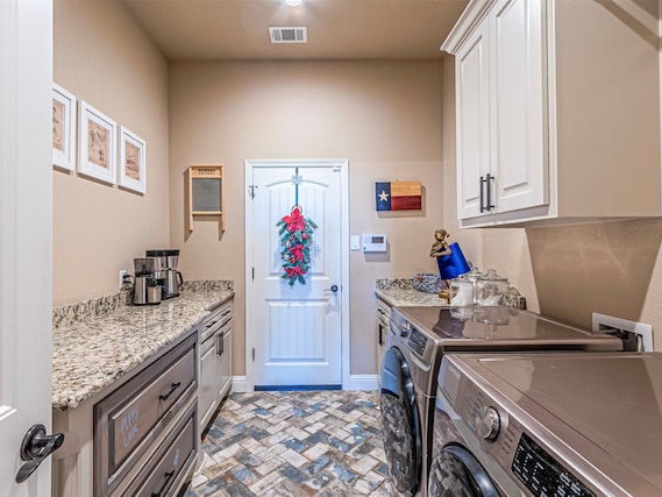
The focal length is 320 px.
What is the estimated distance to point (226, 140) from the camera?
9.61ft

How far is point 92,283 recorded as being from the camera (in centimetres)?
186

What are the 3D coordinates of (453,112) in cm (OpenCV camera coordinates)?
(104, -116, 275)

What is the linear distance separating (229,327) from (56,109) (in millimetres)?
1901

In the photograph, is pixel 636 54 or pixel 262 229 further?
pixel 262 229

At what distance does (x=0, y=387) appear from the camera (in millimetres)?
566

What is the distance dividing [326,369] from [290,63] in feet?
9.19

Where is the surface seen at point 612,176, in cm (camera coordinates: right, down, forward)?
(93, -24, 108)

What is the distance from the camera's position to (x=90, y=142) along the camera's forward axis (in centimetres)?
186

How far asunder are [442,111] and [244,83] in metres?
1.82

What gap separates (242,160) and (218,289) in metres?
1.19

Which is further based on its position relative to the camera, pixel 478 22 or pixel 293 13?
pixel 293 13

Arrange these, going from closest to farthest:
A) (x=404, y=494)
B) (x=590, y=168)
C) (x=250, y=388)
(x=590, y=168) < (x=404, y=494) < (x=250, y=388)

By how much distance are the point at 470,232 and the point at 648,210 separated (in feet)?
4.80

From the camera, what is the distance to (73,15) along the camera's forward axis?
5.72ft

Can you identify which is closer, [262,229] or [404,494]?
[404,494]

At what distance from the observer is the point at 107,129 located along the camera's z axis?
6.68 feet

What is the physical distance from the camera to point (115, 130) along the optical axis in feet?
6.98

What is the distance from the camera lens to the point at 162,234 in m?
2.80

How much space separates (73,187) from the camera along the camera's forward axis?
1.73m

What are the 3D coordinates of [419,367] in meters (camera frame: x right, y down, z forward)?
(0.33, 0.44, 1.20)

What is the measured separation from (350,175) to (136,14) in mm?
1990

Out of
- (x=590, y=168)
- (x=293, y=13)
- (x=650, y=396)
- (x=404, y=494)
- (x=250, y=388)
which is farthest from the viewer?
(x=250, y=388)
